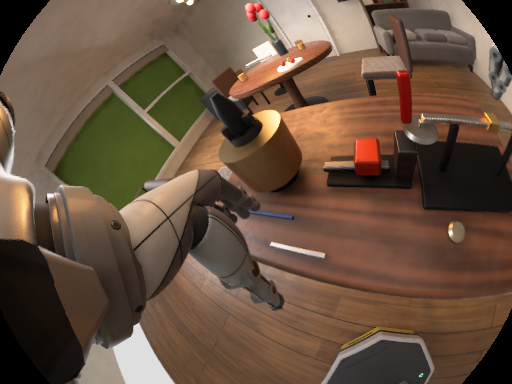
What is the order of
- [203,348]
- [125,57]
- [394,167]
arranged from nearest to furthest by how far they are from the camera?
[394,167] → [203,348] → [125,57]

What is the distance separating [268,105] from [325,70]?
1353 mm

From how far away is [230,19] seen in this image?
2.516 meters

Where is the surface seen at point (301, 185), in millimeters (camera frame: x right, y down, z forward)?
(115, -16, 416)

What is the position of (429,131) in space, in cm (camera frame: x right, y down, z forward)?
(27.4, -9.6, 15.4)

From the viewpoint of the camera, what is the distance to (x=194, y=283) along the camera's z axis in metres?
1.501

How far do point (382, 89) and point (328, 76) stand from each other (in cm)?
113.3

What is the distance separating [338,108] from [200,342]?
192.7 centimetres

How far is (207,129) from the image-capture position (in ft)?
13.144

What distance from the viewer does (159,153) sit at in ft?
11.600

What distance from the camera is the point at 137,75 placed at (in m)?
2.741

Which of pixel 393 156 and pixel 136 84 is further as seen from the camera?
pixel 136 84

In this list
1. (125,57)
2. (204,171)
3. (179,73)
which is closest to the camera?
(204,171)

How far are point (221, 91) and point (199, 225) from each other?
10.130ft

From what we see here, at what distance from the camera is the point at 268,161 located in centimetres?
34.1

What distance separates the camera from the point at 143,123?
3.132 meters

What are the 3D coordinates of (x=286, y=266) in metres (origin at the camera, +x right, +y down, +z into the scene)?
(0.063, 0.155, 0.325)

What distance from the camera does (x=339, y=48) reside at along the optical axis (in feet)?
8.000

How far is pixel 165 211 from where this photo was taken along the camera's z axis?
0.211ft

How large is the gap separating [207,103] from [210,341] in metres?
4.158

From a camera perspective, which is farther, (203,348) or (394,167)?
(203,348)

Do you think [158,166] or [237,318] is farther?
[158,166]

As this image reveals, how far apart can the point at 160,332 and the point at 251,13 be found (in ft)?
12.711
